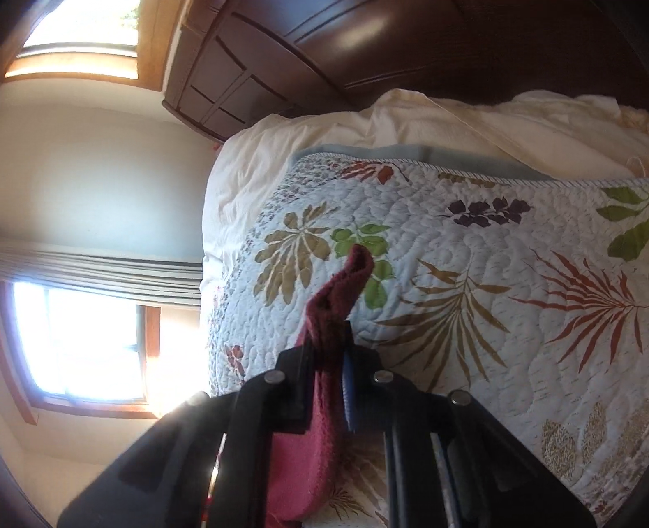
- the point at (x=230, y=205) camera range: 0.729 meters.
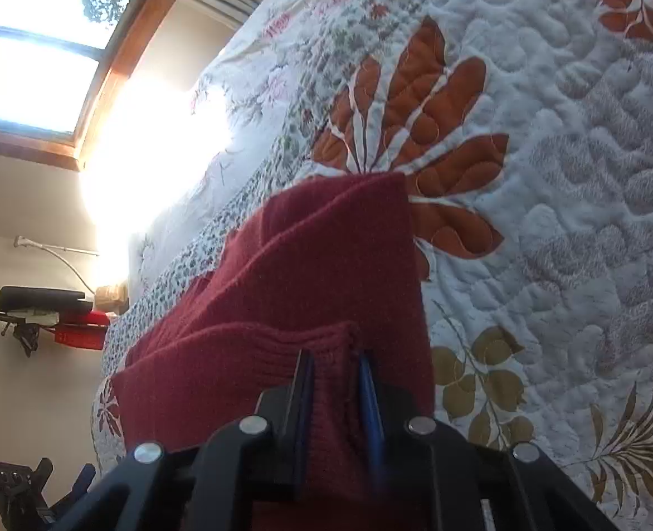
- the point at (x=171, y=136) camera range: 1.134 meters.
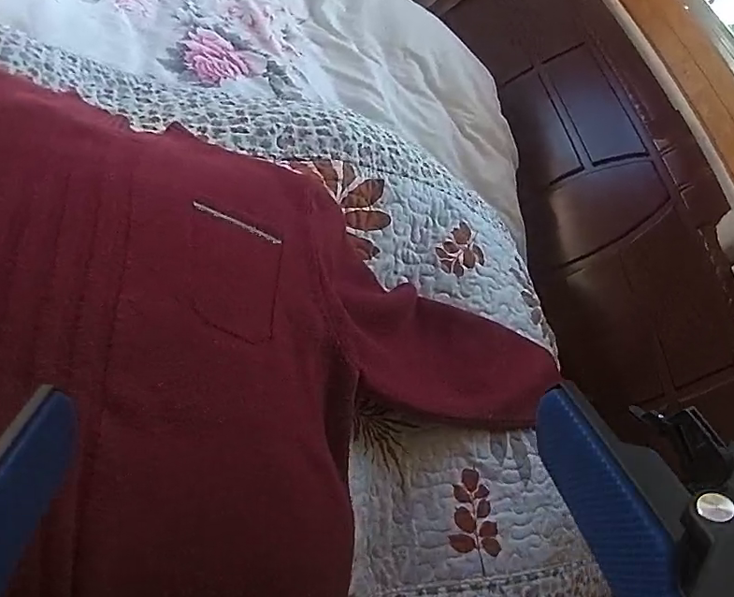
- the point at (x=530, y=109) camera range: 1.328 meters.
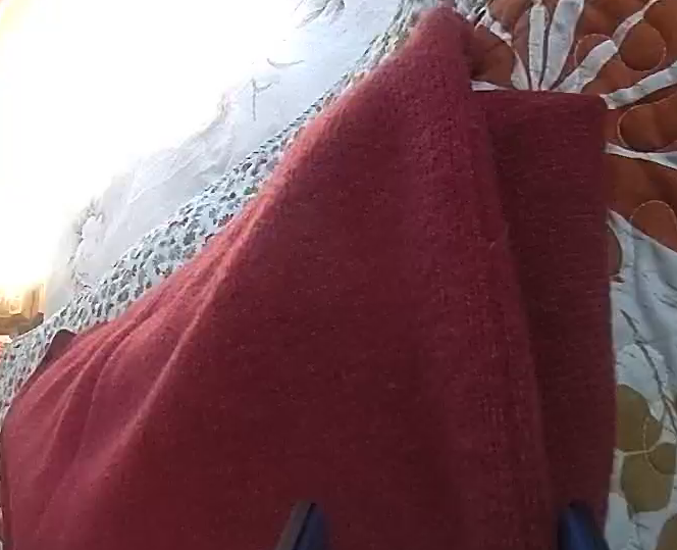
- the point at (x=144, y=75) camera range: 1.253 meters.
